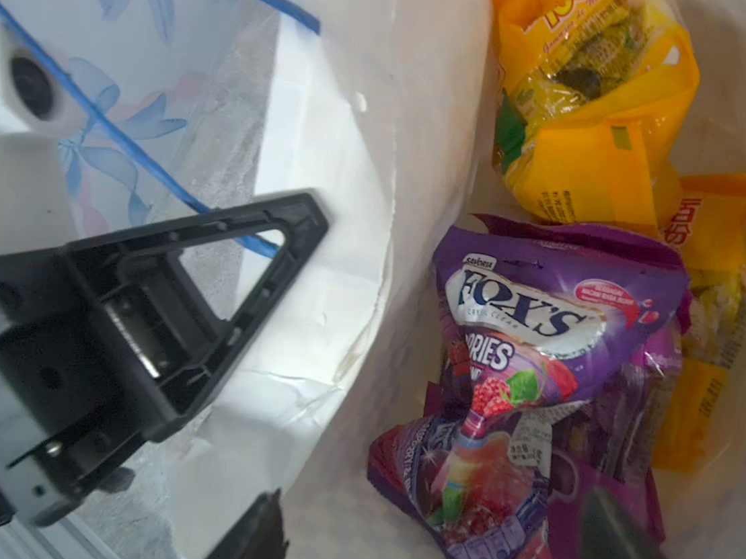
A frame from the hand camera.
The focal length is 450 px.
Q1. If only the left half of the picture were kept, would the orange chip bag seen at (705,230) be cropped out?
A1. yes

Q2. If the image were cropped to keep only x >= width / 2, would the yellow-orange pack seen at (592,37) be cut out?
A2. no

